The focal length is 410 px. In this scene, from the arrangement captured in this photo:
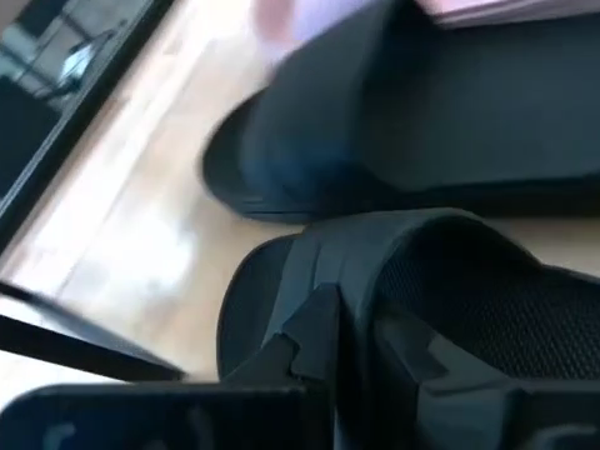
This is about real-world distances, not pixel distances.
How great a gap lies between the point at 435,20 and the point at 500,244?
5.39 inches

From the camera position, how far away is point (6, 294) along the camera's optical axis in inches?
12.77

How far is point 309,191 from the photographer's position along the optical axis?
0.172 metres

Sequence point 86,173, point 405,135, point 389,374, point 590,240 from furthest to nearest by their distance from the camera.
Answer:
point 86,173, point 405,135, point 590,240, point 389,374

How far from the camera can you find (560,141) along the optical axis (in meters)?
0.141

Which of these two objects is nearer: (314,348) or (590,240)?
(314,348)

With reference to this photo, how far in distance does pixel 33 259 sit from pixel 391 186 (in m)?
0.326

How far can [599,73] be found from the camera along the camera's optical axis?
0.148 meters

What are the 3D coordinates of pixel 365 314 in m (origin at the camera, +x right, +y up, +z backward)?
(0.014, -0.019, -0.085)

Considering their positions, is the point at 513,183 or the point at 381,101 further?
the point at 381,101

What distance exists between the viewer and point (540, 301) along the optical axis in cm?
10.9

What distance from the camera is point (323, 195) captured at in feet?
0.562

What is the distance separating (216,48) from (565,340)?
0.345 metres

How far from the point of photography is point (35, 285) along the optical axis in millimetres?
322

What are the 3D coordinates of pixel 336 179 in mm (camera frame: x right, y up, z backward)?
(15, 18, -161)

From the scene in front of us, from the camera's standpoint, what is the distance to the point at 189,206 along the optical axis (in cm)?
26.9

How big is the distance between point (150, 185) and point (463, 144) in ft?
0.754

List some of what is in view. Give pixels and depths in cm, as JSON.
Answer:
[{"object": "black slide", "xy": [503, 314], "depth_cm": 11.0}]
